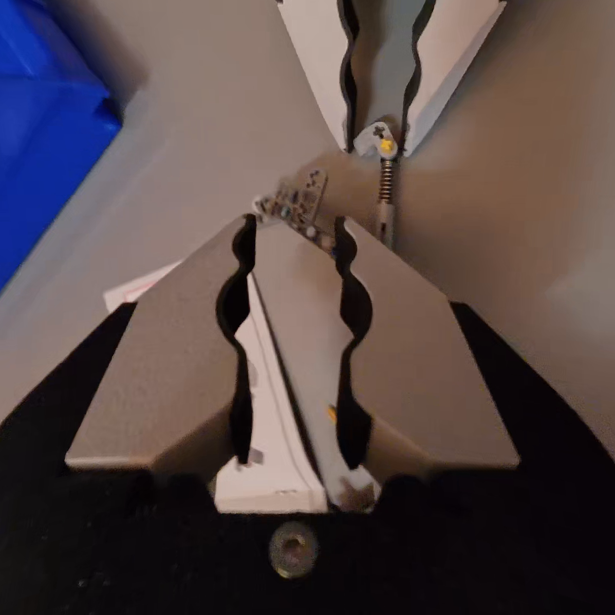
In the real scene, pixel (x=185, y=236) and pixel (x=273, y=26) are separated by 11.5 cm, point to point.
In this image, the depth of pixel (x=273, y=26) is roughly 18.4 cm.
Pixel (x=442, y=165) has a depth from the camera of 17.1 cm.
Between pixel (x=545, y=7) and pixel (x=185, y=236), the greater distance from the camera belongs to pixel (x=185, y=236).
Of pixel (x=185, y=138) and pixel (x=511, y=132), the more distant from the viewpoint is pixel (x=185, y=138).
The camera is separated from pixel (x=146, y=269) by 23.7 cm.
The segment joining pixel (x=545, y=7) and pixel (x=511, y=132) has a length of 4.6 cm.
